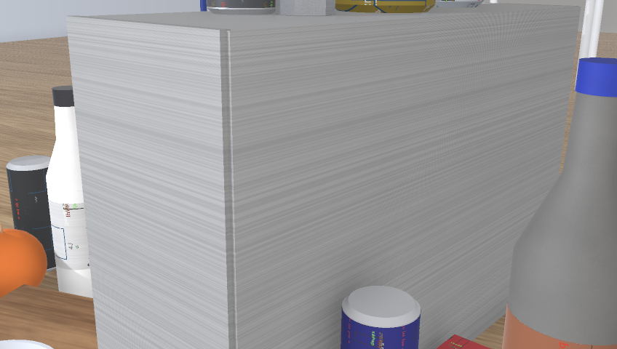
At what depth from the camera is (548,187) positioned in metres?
0.71

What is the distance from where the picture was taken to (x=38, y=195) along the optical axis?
0.74 m

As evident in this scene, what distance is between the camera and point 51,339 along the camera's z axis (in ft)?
1.94

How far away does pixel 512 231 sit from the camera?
2.156ft

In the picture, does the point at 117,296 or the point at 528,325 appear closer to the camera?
the point at 528,325

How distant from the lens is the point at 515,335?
38.4 centimetres

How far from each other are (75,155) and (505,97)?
1.406 feet

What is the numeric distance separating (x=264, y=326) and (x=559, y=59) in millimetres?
440

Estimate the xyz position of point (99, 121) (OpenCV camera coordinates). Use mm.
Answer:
(-137, -35, 422)

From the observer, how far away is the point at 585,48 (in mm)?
2047

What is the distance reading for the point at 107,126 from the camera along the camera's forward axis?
0.42 metres

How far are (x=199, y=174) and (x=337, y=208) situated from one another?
0.10 m

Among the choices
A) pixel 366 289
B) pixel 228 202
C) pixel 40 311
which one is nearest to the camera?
pixel 228 202

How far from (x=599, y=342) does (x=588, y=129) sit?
11.7 cm

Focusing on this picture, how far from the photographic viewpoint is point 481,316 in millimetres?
641

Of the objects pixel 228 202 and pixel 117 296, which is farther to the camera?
pixel 117 296

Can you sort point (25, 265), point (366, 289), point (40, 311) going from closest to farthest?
point (366, 289) < point (40, 311) < point (25, 265)

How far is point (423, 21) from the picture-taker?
0.46m

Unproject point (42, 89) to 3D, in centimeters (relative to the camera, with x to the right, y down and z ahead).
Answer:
(-82.4, -26.2, 199.5)

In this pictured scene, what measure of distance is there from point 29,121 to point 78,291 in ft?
3.27

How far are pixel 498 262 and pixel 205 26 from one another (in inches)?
16.52

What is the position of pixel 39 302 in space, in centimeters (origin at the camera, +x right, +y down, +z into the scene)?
(-26.3, 12.5, 63.0)

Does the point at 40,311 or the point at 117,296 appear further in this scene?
the point at 40,311
